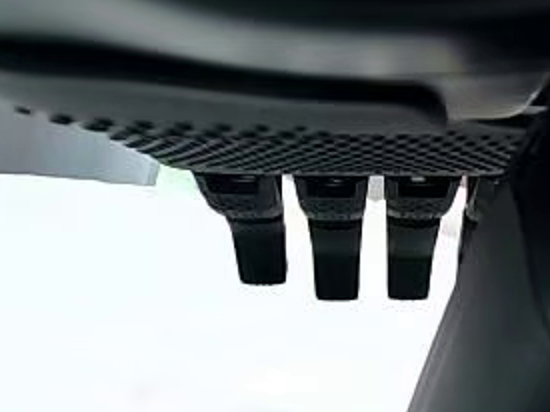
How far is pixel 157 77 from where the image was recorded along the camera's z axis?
0.220 ft

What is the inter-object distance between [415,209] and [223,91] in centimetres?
7.7

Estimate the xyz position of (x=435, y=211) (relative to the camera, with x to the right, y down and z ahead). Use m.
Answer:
(0.036, 0.001, 0.134)

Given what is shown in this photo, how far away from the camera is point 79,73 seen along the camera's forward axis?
0.07 metres

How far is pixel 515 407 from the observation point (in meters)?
0.06

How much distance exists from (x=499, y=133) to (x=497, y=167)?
0.052 feet

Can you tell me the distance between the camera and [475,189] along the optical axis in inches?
4.36

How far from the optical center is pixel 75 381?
1.054 feet

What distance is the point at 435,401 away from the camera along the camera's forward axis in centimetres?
7.5

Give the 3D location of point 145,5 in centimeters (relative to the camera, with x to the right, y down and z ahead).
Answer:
(-1.1, -1.7, 5.9)

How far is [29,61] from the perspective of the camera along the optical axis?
6.8 centimetres

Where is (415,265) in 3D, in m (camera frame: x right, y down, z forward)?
(0.038, 0.016, 0.160)

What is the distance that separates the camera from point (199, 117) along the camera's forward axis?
0.08 m

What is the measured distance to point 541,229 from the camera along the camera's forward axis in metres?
0.06

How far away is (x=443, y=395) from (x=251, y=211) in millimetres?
74
